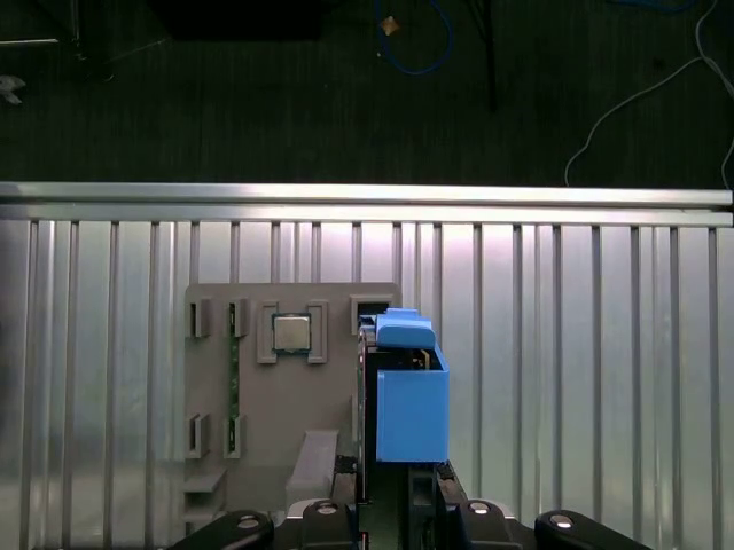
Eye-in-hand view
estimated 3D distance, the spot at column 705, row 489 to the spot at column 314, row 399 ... 15.5 inches
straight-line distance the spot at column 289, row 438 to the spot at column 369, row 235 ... 8.2 inches
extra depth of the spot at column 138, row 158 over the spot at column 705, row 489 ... 31.9 inches
